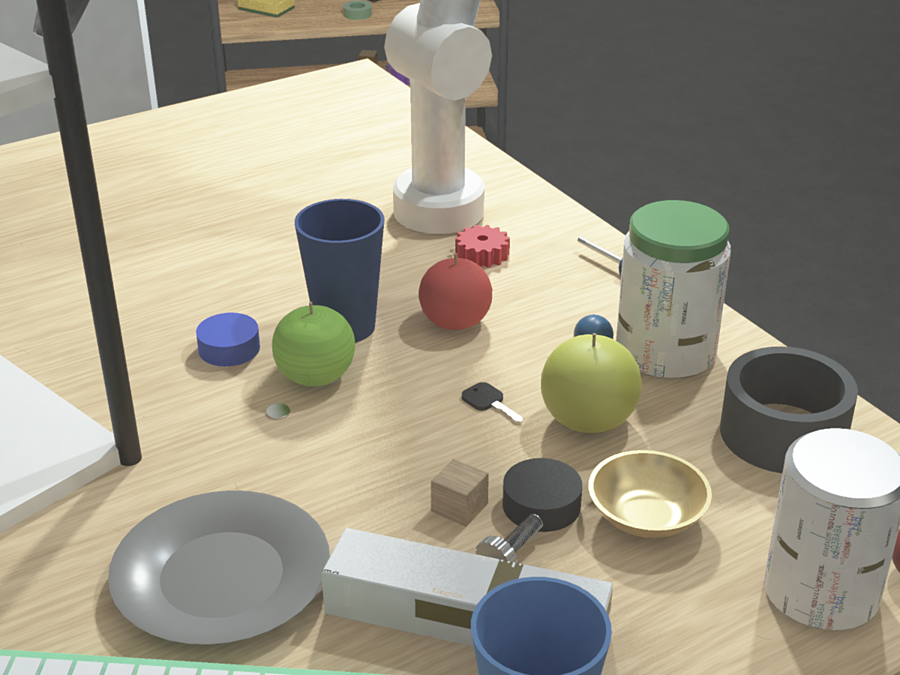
<question>Please compute the straight-line distance between the block located at (x=459, y=492) and the cap located at (x=542, y=493).
1) 35 mm
2) 12 mm
3) 59 mm
4) 21 mm</question>
<answer>3</answer>
<question>Please compute the straight-line distance between the spot at (x=40, y=526) and the cup located at (x=343, y=262).
1) 187 mm
2) 303 mm</question>
<answer>2</answer>
<question>Please compute the straight-line distance between the spot at (x=349, y=269) and the spot at (x=837, y=542).
1) 153 mm
2) 260 mm
3) 443 mm</question>
<answer>3</answer>
<question>Please compute the straight-line distance between the spot at (x=884, y=674) and the spot at (x=318, y=74).
1) 243 mm
2) 494 mm
3) 1002 mm
4) 120 mm</question>
<answer>3</answer>
